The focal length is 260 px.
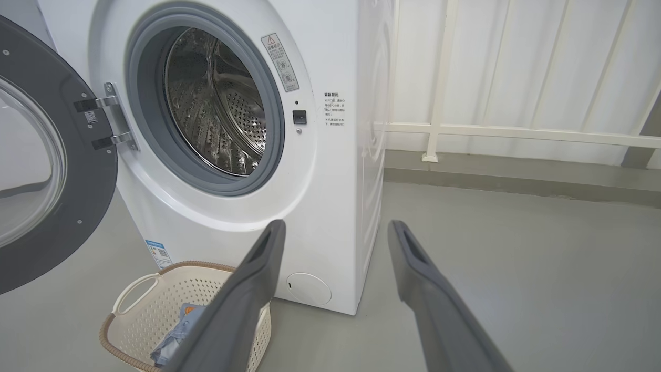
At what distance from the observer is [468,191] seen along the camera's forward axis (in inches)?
42.09

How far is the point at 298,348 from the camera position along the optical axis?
0.517m

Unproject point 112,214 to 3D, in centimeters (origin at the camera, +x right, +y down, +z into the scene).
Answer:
(-89.3, 11.8, 102.8)

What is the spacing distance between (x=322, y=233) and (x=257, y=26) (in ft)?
1.114

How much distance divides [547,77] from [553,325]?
2.721 ft

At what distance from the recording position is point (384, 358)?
1.607ft

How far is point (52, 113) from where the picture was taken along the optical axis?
393 millimetres

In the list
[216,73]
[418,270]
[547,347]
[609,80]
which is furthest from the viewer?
[609,80]

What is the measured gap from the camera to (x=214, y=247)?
1.908 ft

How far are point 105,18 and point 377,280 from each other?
766 mm

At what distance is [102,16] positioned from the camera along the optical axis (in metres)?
0.402

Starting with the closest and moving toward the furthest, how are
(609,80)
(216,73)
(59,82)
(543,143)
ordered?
(59,82)
(216,73)
(609,80)
(543,143)

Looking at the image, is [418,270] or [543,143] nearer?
[418,270]

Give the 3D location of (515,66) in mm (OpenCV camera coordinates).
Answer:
(669, -433, 920)

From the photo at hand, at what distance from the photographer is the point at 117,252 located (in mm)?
814

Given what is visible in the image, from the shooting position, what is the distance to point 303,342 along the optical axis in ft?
1.728

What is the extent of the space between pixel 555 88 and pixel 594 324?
0.799m

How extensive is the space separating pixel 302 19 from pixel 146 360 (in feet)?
2.165

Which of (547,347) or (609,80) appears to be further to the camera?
(609,80)

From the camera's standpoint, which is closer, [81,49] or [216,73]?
[81,49]

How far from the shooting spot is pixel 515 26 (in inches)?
34.18

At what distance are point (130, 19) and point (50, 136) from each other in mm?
232

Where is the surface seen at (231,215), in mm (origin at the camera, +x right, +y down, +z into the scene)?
(-209, 62, 545)
